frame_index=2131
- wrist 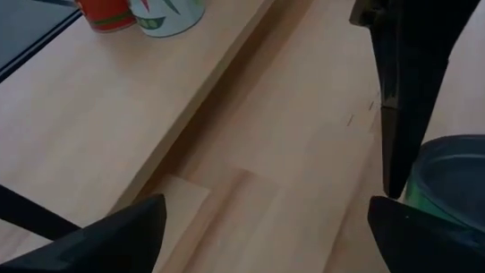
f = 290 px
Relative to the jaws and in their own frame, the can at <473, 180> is 78 mm to the right, 10 mm up and 7 mm forward.
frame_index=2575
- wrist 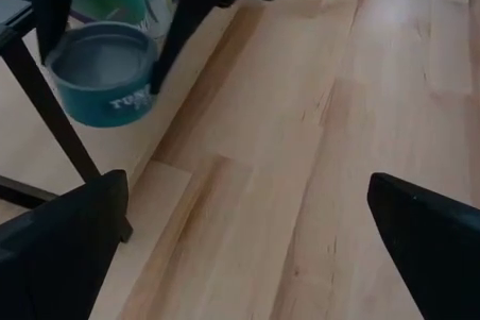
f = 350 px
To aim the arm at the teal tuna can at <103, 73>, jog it 82 mm to the left and 19 mm up.
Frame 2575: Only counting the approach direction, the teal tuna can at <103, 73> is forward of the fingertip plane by 103 mm.
